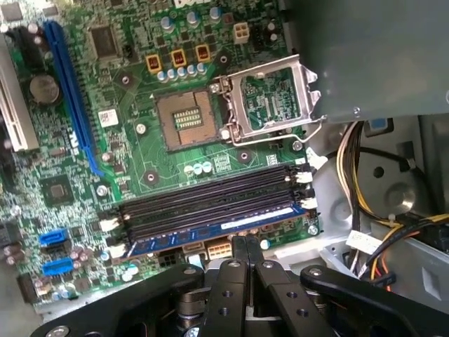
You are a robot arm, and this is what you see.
Any idea how wide the CPU socket located at (184, 119) is? Tell me briefly.
=> To fit around the CPU socket located at (184, 119), the fingers should spread 4.0 cm.
For this image, determine the depth of the ram located at (217, 231). Tell me briefly.
=> In this image, the depth of the ram located at (217, 231) is roughly 19.9 cm.
